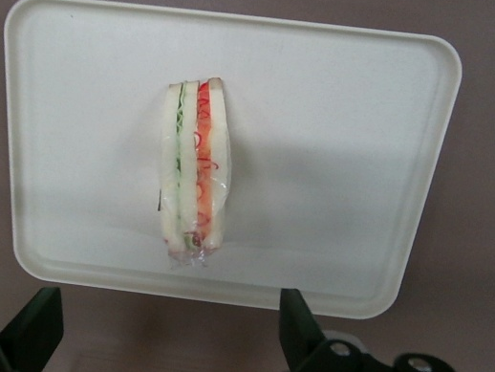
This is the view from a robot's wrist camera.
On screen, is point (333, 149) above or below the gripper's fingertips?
Above.
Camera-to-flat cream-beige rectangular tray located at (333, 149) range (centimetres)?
32.4 cm.
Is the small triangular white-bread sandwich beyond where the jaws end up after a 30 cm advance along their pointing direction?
No.
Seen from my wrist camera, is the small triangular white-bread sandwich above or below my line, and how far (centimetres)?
Up: 3.6 cm.
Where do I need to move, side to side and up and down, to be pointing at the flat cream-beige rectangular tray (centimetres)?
Right: 12.9 cm / up: 4.6 cm.
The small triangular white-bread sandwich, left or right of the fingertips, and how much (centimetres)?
Right: 0.8 cm.
